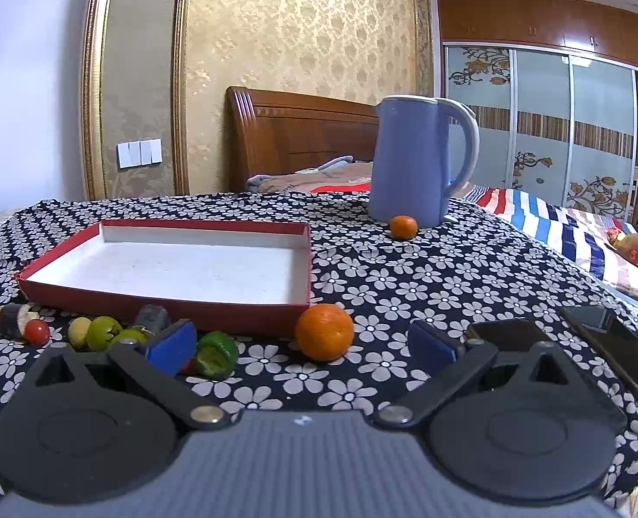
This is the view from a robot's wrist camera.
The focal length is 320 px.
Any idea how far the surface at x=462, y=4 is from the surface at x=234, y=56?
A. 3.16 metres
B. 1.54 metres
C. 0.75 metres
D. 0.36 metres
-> A. 3.16 metres
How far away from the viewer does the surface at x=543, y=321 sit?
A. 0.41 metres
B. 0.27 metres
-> B. 0.27 metres
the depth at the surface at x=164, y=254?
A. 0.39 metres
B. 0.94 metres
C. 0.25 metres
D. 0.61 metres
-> A. 0.39 metres
